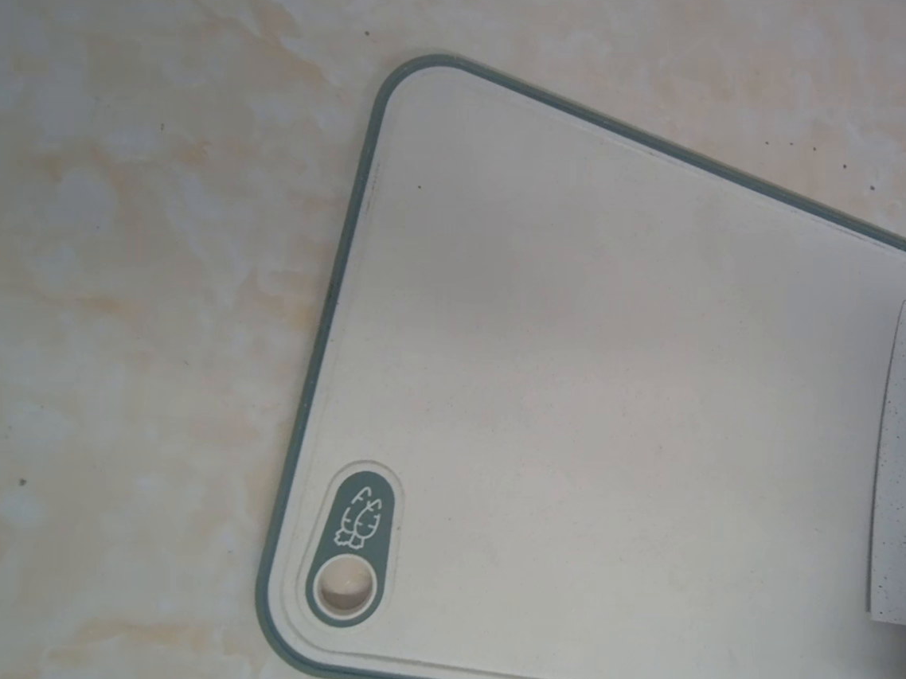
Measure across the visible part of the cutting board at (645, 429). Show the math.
Actual span ~ 32.2 cm
Edge pixels: (314, 348), (873, 486)
Span in pixels = sqrt((873 - 314)**2 + (486 - 348)**2) = 576 px
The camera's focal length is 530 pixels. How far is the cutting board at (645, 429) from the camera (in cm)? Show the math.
Distance from the camera = focal length * actual span / span in pixels = 530 * 32.2 / 576 = 29.6 cm
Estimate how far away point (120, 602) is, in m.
0.223
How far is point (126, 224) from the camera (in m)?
0.231
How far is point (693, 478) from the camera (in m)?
0.290
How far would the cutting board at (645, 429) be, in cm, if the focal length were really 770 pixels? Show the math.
Distance from the camera = focal length * actual span / span in pixels = 770 * 32.2 / 576 = 43.0 cm
